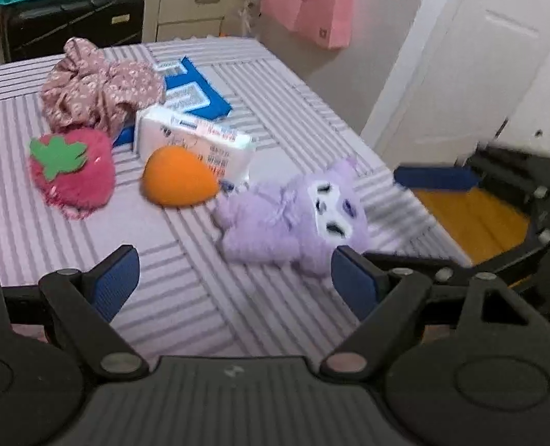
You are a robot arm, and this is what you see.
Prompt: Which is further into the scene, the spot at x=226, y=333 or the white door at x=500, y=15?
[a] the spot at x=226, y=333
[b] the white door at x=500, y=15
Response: [b] the white door at x=500, y=15

